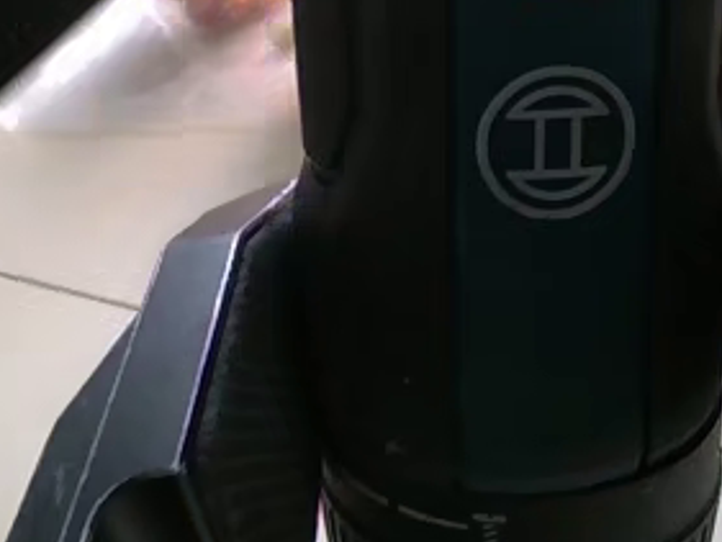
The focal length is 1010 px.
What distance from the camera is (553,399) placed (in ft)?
0.26

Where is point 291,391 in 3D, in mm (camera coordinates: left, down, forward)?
(5, 9, 83)

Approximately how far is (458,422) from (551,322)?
0.01 metres

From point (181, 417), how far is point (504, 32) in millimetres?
33

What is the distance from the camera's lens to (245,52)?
2.089 ft

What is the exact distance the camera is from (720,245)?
0.08 metres

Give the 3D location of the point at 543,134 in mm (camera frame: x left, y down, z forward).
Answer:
(-13, -9, 69)

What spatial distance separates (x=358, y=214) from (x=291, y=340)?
1.4 cm

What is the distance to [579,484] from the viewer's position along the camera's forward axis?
0.08 metres

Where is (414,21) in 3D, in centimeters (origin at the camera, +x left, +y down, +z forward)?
(-0.4, -1.7, 6.6)

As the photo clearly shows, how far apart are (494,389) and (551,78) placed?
2.5cm

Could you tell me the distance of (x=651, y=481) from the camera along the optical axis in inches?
3.32

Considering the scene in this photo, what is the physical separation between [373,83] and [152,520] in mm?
32

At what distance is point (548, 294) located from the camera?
0.07 metres

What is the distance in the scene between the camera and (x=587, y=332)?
77 mm

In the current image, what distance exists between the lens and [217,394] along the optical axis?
2.68 inches

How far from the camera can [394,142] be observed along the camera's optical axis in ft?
0.23
